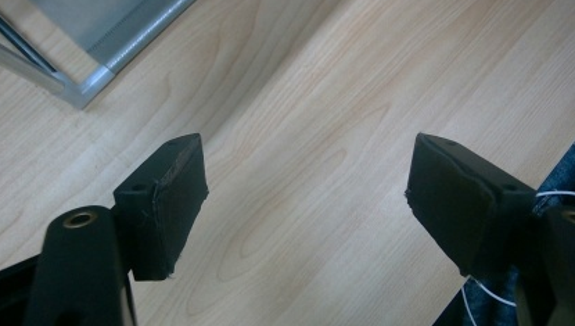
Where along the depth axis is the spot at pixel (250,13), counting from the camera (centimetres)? Somewhere near 22.8 cm.
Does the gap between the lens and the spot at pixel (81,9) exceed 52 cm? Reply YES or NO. NO.
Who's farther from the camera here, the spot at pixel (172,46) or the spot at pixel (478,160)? That would be the spot at pixel (172,46).
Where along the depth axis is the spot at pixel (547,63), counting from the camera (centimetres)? Estimated at 23.8 cm.
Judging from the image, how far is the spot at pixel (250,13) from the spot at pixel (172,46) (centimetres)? It comes to 6.4 cm.
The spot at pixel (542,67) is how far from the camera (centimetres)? It's about 23.7 cm away.
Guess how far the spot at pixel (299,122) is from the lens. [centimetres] The spot at pixel (299,122) sits about 22.0 cm away.
